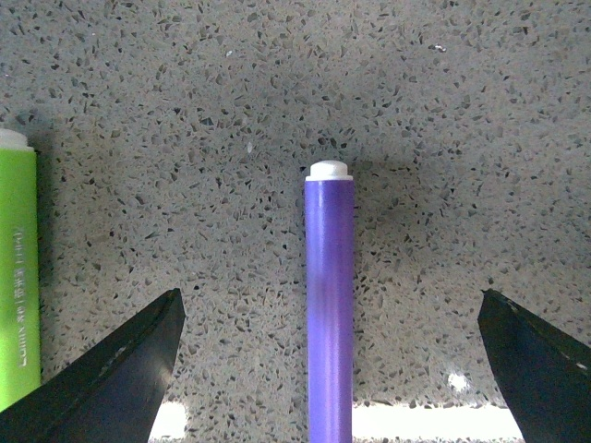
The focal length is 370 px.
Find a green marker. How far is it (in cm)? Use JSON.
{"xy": [19, 283], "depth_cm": 11.8}
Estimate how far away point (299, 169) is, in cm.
12.6
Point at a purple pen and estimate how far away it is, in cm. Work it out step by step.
Location: (329, 185)
Edges: (307, 301), (353, 301)
Apparent size = 353 − 307 = 46 px
Physical size ≈ 1.5 cm
Distance from the camera = focal length × physical size / apparent size = 370 × 1.5 / 46 = 12.1 cm
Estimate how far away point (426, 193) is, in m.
0.13
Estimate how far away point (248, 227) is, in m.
0.13
